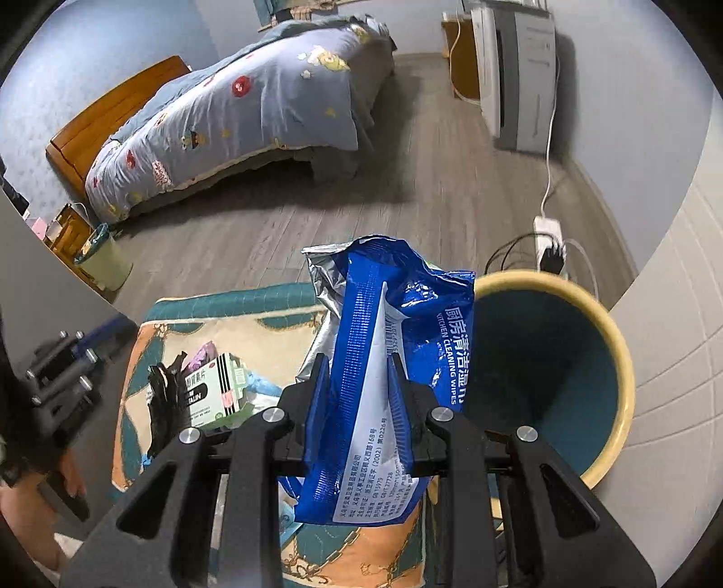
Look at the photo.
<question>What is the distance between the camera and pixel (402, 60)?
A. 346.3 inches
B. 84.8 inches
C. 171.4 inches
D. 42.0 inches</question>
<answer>B</answer>
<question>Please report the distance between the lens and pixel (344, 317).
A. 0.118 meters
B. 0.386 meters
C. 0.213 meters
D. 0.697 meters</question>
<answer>A</answer>
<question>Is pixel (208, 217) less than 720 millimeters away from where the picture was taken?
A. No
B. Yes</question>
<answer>A</answer>
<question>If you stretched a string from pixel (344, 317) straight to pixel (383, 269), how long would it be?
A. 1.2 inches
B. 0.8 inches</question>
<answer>A</answer>
